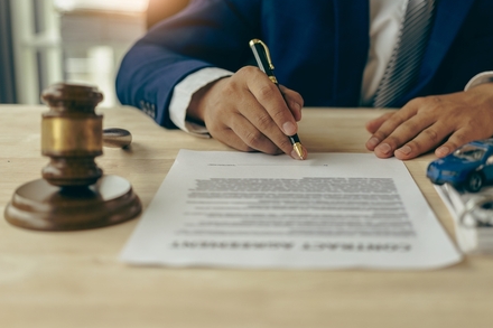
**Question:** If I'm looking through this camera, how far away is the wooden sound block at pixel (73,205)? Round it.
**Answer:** roughly 56 centimeters

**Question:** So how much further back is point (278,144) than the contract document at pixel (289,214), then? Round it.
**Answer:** roughly 16 centimeters

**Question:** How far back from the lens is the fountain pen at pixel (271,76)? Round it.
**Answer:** roughly 79 centimeters

